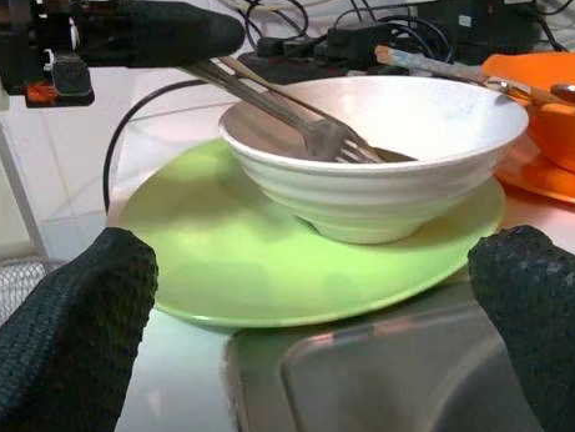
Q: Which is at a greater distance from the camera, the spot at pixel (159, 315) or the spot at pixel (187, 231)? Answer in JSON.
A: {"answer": "spot at pixel (187, 231)"}
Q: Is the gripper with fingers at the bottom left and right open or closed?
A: It is open, with its fingers wide apart.
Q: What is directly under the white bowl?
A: a green plate
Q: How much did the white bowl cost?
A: I can't tell its price from the photo.
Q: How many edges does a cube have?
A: 12 edges
